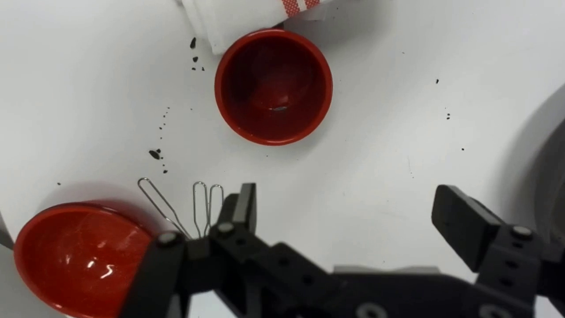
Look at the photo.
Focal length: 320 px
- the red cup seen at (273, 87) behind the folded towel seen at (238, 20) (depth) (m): 0.079
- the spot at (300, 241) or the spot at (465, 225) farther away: spot at (300, 241)
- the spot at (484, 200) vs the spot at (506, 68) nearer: spot at (506, 68)
